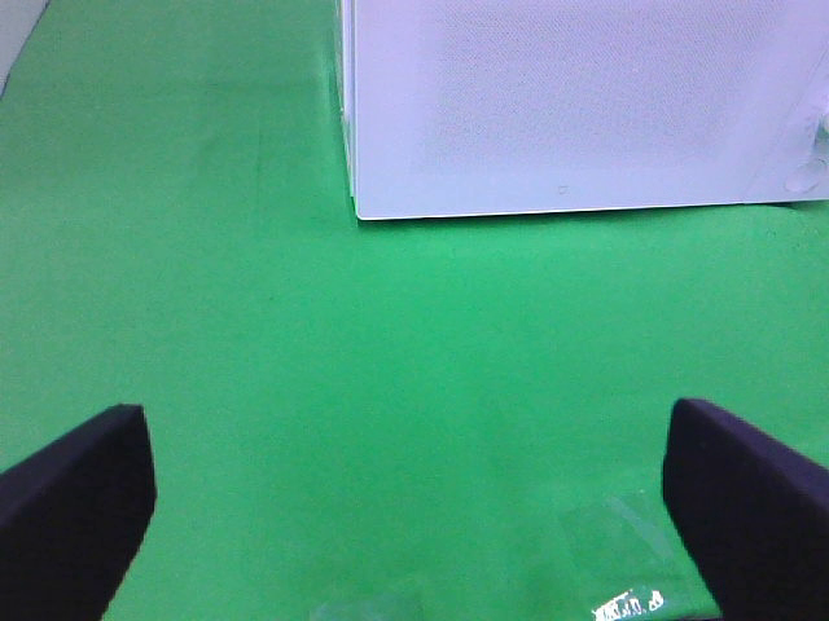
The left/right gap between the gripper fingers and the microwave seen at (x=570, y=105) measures 0.13m right.
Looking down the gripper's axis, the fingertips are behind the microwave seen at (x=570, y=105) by 0.40m.
